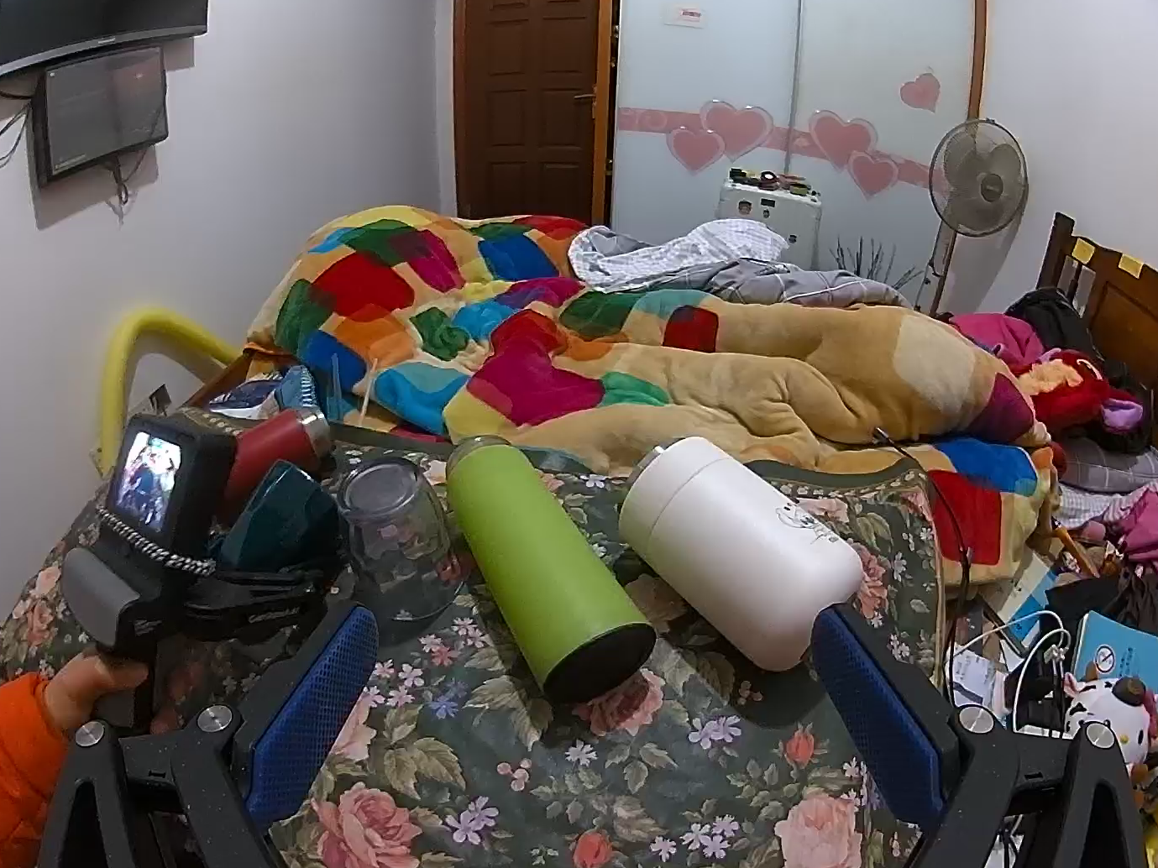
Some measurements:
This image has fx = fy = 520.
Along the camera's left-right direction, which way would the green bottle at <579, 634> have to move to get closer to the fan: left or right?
Right.
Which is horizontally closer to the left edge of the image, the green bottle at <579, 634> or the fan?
The green bottle.
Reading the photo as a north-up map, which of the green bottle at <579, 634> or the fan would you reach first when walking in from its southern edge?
The green bottle.
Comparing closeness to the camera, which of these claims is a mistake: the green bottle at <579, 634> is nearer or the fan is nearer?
The fan is nearer.
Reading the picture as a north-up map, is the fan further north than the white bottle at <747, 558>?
Yes.
